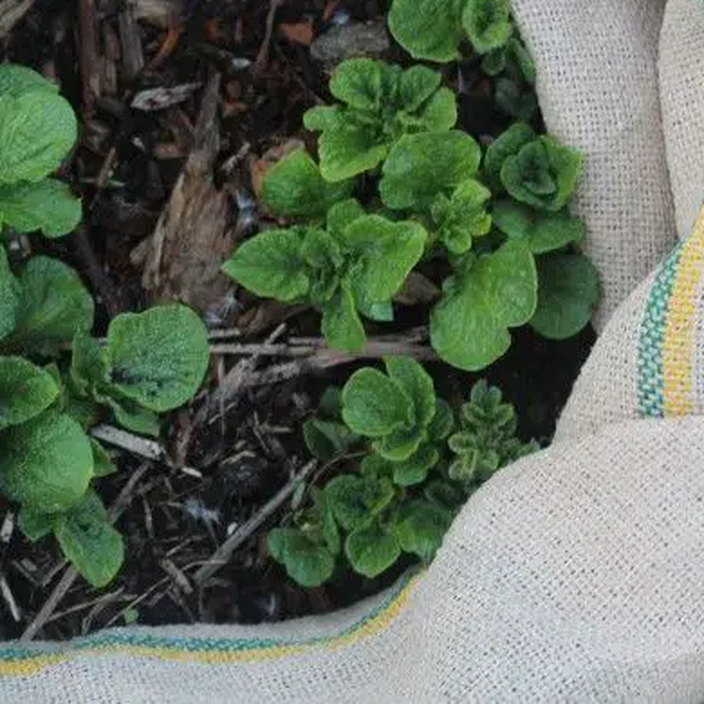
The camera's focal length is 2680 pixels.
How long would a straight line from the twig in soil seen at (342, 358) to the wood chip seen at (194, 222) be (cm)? approx. 8.3 centimeters
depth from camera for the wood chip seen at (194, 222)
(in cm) approx. 111.7 centimeters
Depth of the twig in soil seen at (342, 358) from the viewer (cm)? approx. 110.4 centimeters
